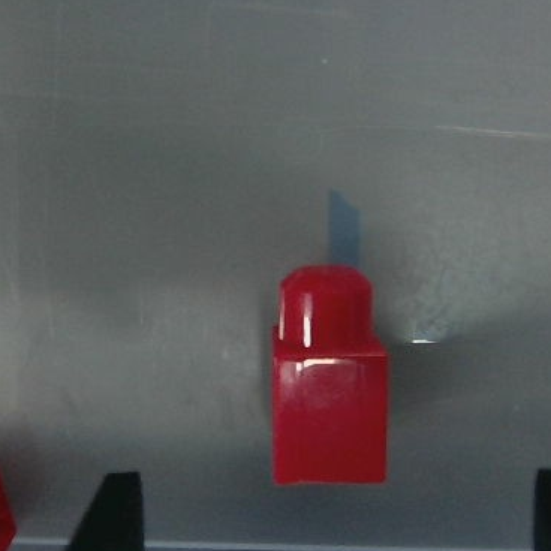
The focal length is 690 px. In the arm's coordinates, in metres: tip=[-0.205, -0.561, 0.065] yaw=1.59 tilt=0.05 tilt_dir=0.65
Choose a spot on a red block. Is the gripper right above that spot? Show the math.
Red block: pixel (331, 391)
Going straight down, the gripper lands at: (331, 434)
Error right in the image ≈ 0.000 m
Error up in the image ≈ 0.012 m
Image right, in the arm's axes = (cos(yaw), sin(yaw)) = (cos(1.59), sin(1.59)) = (-0.019, 1.000)
Image up, in the arm's axes = (-sin(yaw), cos(yaw)) = (-1.000, -0.019)
Move = error right × image right + error up × image up = 0.000 × (-0.019, 1.000) + 0.012 × (-1.000, -0.019) = (-0.012, 0.000) m
Target = tip + move = (-0.205, -0.561) + (-0.012, 0.000) = (-0.217, -0.561) m
Distance to move = √((-0.012)² + 0.000²) = 0.012 m
Lined up (within 0.02 m)? 0.012 < 0.02, so yes
